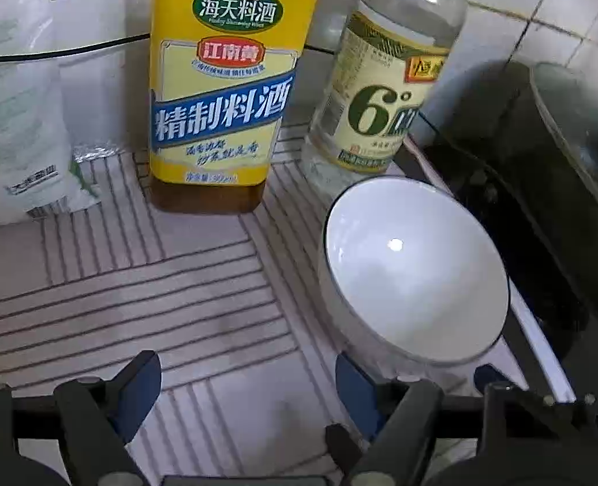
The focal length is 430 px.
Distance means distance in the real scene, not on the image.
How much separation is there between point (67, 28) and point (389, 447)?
0.825 feet

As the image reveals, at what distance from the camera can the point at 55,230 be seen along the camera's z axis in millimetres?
246

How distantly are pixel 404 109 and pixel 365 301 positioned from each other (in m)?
0.122

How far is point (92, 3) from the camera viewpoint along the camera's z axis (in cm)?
19.7

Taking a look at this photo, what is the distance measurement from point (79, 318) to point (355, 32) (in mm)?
229

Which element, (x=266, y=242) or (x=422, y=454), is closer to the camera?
(x=422, y=454)

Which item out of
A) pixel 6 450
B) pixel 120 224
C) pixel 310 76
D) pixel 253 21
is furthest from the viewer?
pixel 310 76

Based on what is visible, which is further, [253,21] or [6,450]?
[253,21]

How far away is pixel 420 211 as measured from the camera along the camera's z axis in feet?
0.892

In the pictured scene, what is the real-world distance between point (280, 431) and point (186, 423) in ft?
0.167

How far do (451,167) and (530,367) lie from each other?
252 millimetres

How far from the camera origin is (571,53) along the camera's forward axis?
1.549ft

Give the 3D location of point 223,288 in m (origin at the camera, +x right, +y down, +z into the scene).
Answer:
(-0.046, 0.027, 0.259)

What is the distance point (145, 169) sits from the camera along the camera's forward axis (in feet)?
0.971

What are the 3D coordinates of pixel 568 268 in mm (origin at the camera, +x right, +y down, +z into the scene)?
(233, 18, 320)

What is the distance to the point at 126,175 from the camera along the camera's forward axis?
0.939 ft

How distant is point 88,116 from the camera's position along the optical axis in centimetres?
25.7

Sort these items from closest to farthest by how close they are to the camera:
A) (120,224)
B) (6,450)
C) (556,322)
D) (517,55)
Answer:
(6,450) < (120,224) < (556,322) < (517,55)

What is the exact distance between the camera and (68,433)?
0.223 ft

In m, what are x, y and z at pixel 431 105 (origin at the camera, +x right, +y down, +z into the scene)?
(0.144, -0.147, 0.434)

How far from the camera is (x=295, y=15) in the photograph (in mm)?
178

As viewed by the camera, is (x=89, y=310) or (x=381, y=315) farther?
(x=381, y=315)

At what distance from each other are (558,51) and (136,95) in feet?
1.694
